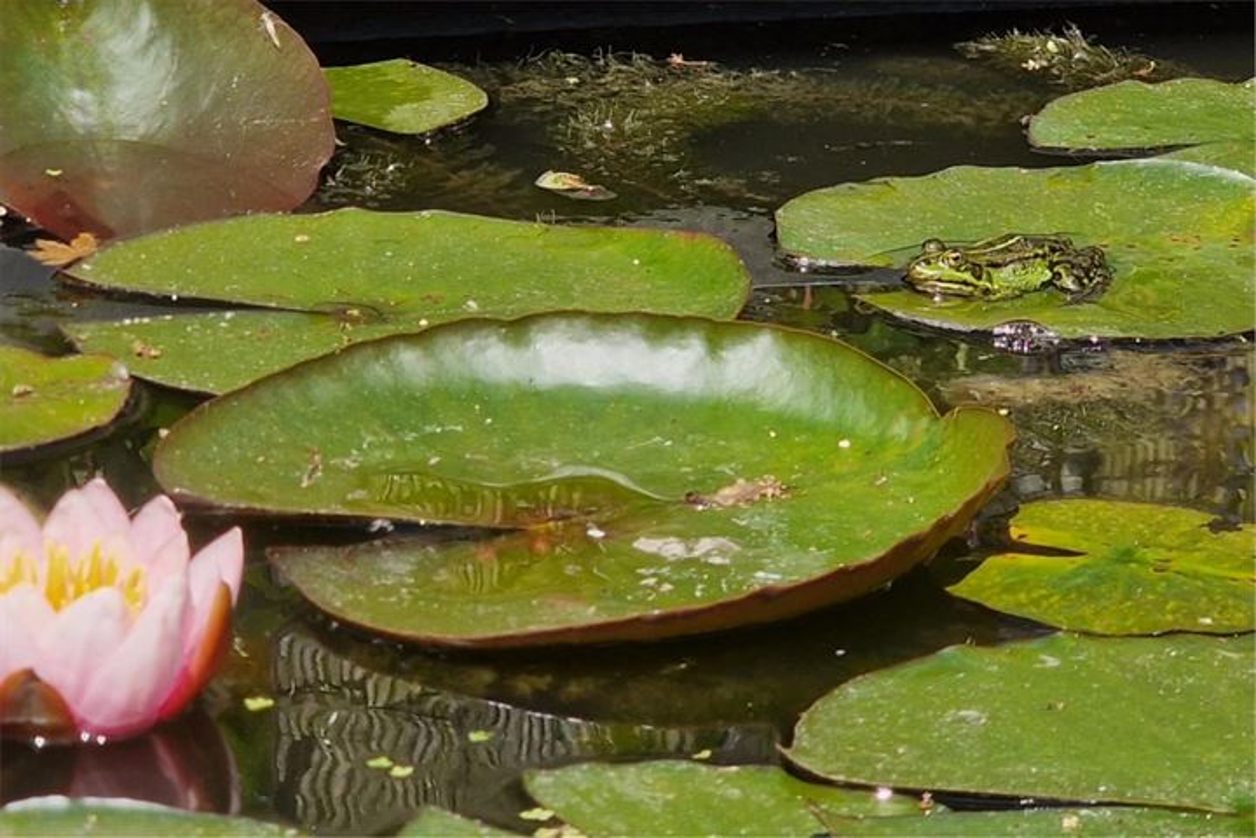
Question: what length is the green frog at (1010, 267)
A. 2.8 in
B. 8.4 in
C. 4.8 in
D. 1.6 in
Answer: A. 2.8 in

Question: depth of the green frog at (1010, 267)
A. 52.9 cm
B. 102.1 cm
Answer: B. 102.1 cm

